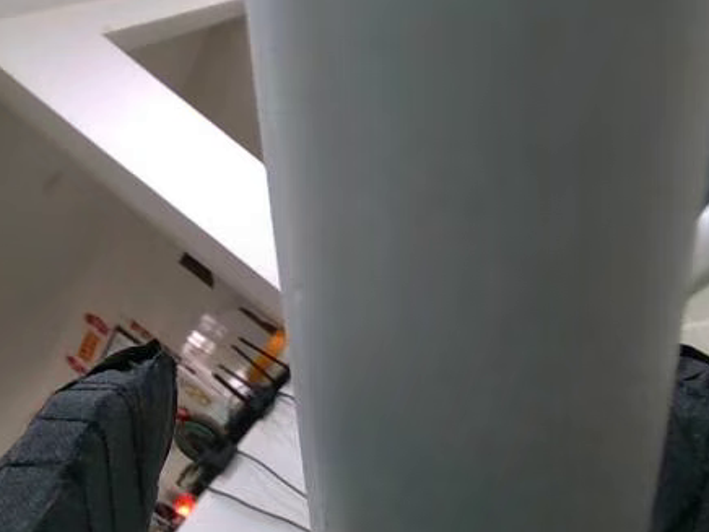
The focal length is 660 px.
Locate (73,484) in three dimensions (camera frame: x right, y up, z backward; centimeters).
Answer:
(-3.0, -2.3, -6.7)

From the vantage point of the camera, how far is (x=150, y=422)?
91 millimetres

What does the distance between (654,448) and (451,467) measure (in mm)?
24

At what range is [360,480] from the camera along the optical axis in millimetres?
63

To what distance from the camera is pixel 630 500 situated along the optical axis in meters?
0.069

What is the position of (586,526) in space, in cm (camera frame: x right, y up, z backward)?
(2.4, -2.7, -6.7)

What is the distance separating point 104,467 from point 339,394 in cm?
3.4

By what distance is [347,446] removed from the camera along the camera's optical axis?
6.2cm

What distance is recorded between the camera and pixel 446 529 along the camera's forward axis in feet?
0.209

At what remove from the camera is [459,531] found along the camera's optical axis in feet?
0.210

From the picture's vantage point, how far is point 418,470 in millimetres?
60

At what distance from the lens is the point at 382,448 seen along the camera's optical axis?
6.0 cm

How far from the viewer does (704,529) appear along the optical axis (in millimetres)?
76

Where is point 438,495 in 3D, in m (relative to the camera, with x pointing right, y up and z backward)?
(0.008, -0.022, -0.062)
